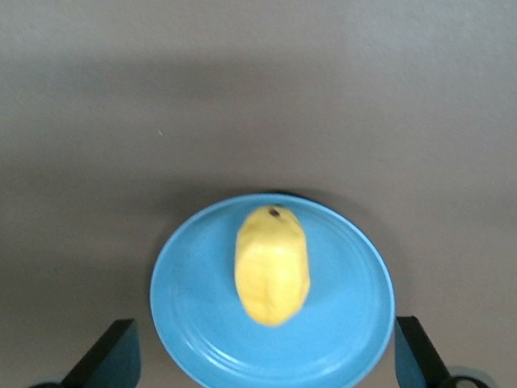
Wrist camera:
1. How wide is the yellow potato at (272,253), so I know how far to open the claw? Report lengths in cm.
About 5.0 cm.
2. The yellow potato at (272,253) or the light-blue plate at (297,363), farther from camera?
The light-blue plate.
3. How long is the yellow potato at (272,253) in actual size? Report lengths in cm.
About 8.6 cm.
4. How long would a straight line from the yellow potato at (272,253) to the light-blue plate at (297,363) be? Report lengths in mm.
About 142 mm.
